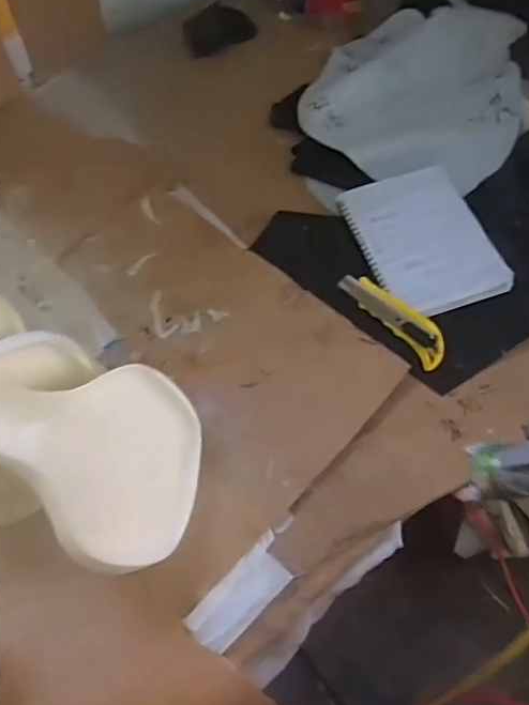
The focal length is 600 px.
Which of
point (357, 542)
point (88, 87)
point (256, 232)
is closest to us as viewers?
point (357, 542)

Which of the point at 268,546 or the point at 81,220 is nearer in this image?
the point at 268,546

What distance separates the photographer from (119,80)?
947mm

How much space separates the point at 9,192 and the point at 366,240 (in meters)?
0.475

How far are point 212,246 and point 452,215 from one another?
11.54 inches

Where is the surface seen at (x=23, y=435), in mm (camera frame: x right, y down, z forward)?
(-210, 75, 520)

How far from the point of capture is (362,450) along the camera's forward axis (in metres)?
0.637

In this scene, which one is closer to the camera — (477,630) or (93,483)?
(93,483)

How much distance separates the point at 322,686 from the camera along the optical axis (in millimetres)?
1157

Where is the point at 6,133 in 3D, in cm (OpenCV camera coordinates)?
(-36.0, -30.0, 88.6)

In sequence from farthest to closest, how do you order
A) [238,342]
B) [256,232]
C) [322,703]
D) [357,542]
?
[322,703]
[256,232]
[238,342]
[357,542]

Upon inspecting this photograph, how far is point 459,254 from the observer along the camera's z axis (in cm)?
72.9

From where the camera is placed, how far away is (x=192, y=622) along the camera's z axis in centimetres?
55.0

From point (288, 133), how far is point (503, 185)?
0.950 feet

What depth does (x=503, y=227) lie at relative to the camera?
75.1 cm

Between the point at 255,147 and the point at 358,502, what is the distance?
1.658 ft

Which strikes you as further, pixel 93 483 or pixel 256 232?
pixel 256 232

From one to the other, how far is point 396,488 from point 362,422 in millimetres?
79

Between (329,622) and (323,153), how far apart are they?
897mm

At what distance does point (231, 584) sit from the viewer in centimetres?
56.9

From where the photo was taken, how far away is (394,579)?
3.910ft

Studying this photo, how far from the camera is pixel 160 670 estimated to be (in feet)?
1.889

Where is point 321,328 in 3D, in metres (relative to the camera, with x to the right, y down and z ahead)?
(0.066, -0.023, 0.702)
